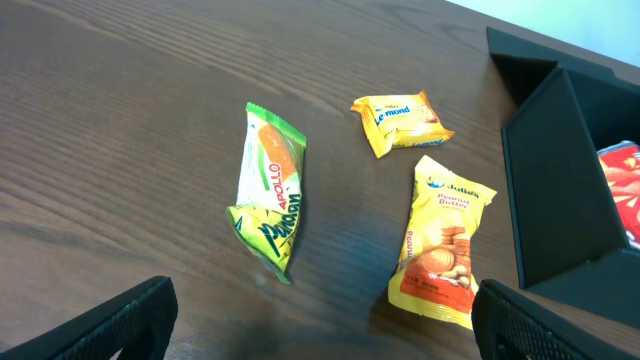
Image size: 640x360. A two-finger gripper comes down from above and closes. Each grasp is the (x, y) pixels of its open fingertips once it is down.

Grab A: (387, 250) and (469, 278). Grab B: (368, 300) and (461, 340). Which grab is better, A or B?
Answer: A

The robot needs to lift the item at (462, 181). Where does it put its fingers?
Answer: [[394, 221], [472, 257]]

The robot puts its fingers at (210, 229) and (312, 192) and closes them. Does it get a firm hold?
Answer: Yes

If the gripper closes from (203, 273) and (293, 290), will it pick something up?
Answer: No

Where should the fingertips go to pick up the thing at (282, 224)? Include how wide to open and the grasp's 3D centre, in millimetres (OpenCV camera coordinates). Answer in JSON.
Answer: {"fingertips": [[223, 182], [311, 196]], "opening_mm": 63, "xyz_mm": [-39, 7, 234]}

